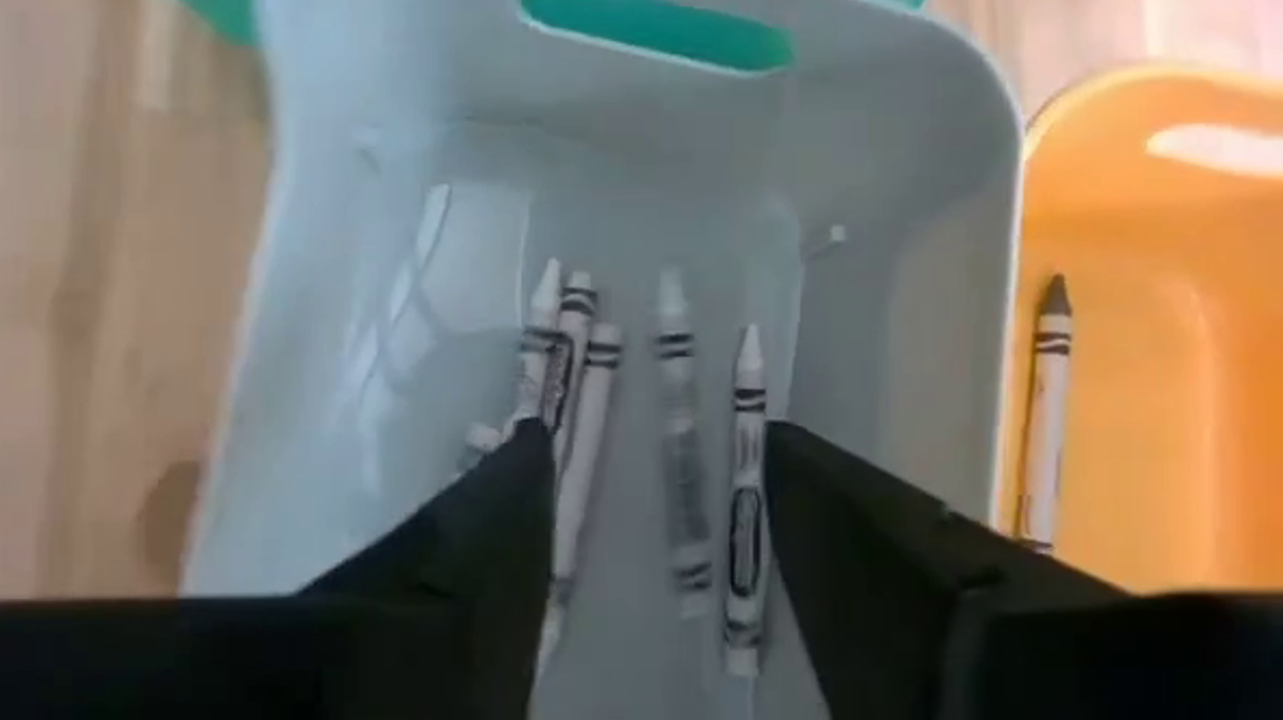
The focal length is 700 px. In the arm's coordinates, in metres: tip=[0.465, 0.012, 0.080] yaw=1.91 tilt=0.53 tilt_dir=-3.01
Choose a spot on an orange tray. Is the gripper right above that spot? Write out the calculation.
Orange tray: pixel (1156, 225)
Going straight down, the gripper lands at: (606, 446)
Offset right in the image ≈ 0.153 m
Offset up in the image ≈ 0.061 m
Image right, in the arm's axes = (cos(yaw), sin(yaw)) = (cos(1.91), sin(1.91)) = (-0.333, 0.943)
Image up, in the arm's axes = (-sin(yaw), cos(yaw)) = (-0.943, -0.333)
Move = offset right · image right + offset up · image up = 0.153 · (-0.333, 0.943) + 0.061 · (-0.943, -0.333) = (-0.108, 0.124) m
New position = tip + move = (0.465, 0.012) + (-0.108, 0.124) = (0.357, 0.136) m
Length of the move = √((-0.108)² + 0.124²) = 0.164 m
Lined up (within 0.02 m)? 0.164 ≥ 0.02, so no
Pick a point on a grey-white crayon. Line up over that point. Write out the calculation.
Grey-white crayon: pixel (684, 474)
Going straight down, the gripper lands at: (606, 446)
Offset right in the image ≈ 0.022 m
Offset up in the image ≈ -0.008 m
Image right, in the arm's axes = (cos(yaw), sin(yaw)) = (cos(1.91), sin(1.91)) = (-0.333, 0.943)
Image up, in the arm's axes = (-sin(yaw), cos(yaw)) = (-0.943, -0.333)
Move = offset right · image right + offset up · image up = 0.022 · (-0.333, 0.943) + (-0.008) · (-0.943, -0.333) = (0.000, 0.023) m
New position = tip + move = (0.465, 0.012) + (0.000, 0.023) = (0.465, 0.035) m
Length of the move = √(0.000² + 0.023²) = 0.023 m
Lined up before moving (within 0.02 m)? 0.023 ≥ 0.02, so no
